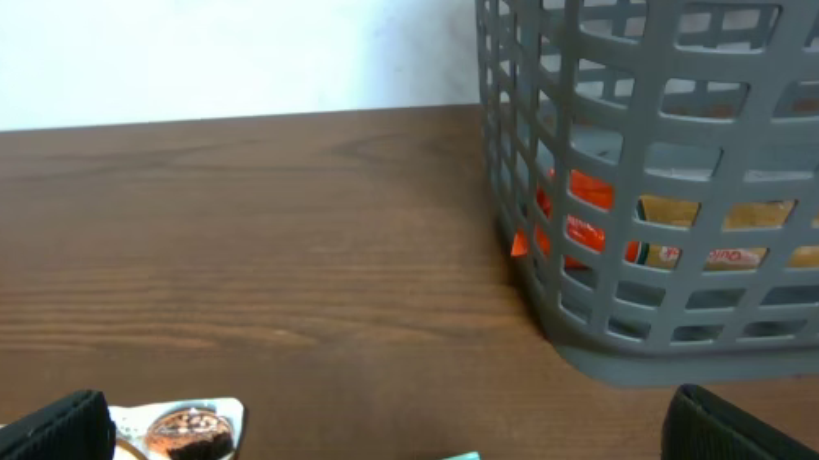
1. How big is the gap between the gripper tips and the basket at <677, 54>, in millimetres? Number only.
147
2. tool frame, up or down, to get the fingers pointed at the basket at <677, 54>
up
